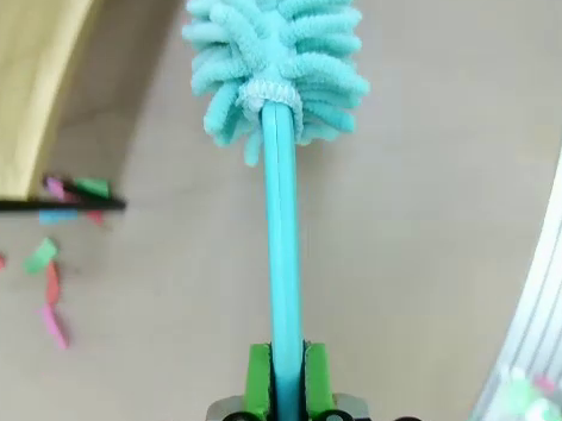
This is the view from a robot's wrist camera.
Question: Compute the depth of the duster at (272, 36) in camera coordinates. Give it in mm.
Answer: 129

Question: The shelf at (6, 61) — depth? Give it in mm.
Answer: 250

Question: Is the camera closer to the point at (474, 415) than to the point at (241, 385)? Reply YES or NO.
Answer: NO

